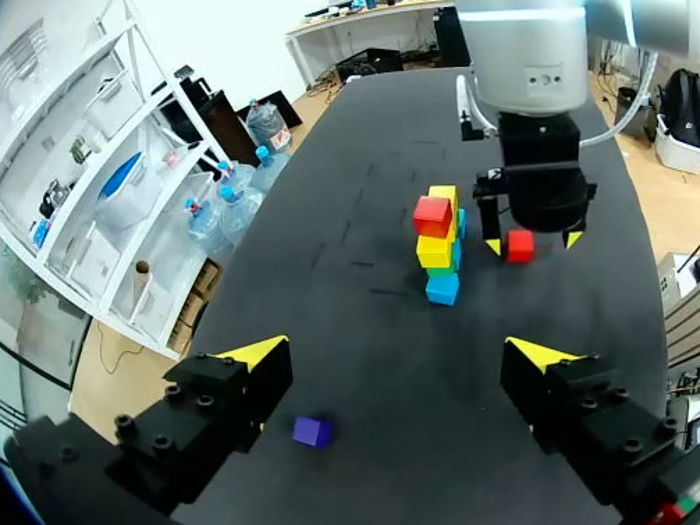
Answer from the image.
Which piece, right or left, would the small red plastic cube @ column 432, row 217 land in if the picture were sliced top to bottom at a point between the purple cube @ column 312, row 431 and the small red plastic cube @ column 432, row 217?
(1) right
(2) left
(1) right
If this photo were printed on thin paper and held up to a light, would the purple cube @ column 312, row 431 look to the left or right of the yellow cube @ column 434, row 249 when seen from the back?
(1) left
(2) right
(2) right
